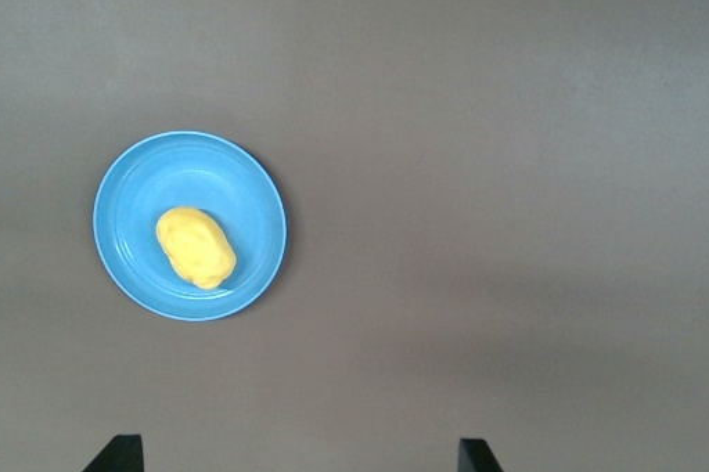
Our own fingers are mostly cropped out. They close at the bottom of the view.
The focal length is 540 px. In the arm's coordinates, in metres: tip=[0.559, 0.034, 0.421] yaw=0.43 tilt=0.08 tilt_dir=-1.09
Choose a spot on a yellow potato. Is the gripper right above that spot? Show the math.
Yellow potato: at (194, 242)
Spot straight below the gripper: (325, 236)
Gap right in the picture ≈ -0.129 m
Gap up in the picture ≈ 0.003 m
Picture right, in the arm's axes = (cos(yaw), sin(yaw)) = (cos(0.43), sin(0.43)) = (0.909, 0.417)
Picture up, in the arm's axes = (-sin(yaw), cos(yaw)) = (-0.417, 0.909)
Move = gap right × picture right + gap up × picture up = -0.129 × (0.909, 0.417) + 0.003 × (-0.417, 0.909) = (-0.119, -0.051) m
Target = tip + move = (0.559, 0.034) + (-0.119, -0.051) = (0.440, -0.017) m
Length of the move = √((-0.119)² + (-0.051)²) = 0.129 m
Lined up (within 0.02 m)? 0.129 ≥ 0.02, so no
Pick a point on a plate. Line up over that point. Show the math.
Plate: at (176, 169)
Spot straight below the gripper: (325, 236)
Gap right in the picture ≈ -0.153 m
Gap up in the picture ≈ 0.072 m
Picture right, in the arm's axes = (cos(yaw), sin(yaw)) = (cos(0.43), sin(0.43)) = (0.909, 0.417)
Picture up, in the arm's axes = (-sin(yaw), cos(yaw)) = (-0.417, 0.909)
Move = gap right × picture right + gap up × picture up = -0.153 × (0.909, 0.417) + 0.072 × (-0.417, 0.909) = (-0.169, 0.002) m
Target = tip + move = (0.559, 0.034) + (-0.169, 0.002) = (0.390, 0.036) m
Length of the move = √((-0.169)² + 0.002²) = 0.169 m
Lined up to begin with (within 0.02 m)? 0.169 ≥ 0.02, so no
